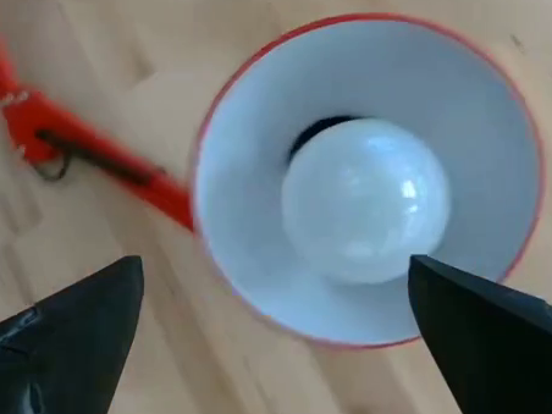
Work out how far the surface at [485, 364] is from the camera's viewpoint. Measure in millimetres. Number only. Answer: 81
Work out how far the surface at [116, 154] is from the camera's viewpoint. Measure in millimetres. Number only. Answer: 282
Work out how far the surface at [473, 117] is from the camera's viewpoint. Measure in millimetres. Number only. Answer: 146
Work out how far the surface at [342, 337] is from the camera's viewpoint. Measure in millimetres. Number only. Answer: 154
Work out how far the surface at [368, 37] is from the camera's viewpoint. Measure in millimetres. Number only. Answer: 141
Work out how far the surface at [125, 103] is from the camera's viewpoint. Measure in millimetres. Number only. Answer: 287
